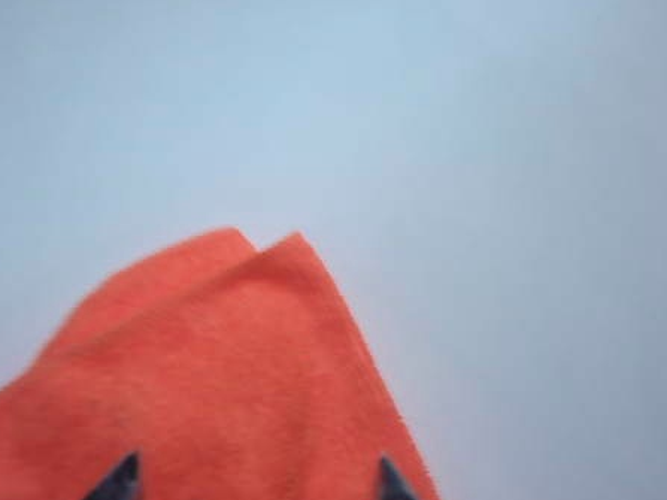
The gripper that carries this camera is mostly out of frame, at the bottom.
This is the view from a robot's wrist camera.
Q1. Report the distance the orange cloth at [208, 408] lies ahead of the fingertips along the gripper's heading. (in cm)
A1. I'd say 8.4 centimetres.

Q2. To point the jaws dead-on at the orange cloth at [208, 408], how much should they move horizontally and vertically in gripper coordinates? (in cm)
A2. The in-plane displacement from the gripper axis to the orange cloth at [208, 408] amounts to 2.6 centimetres to the left and 7.0 centimetres down.

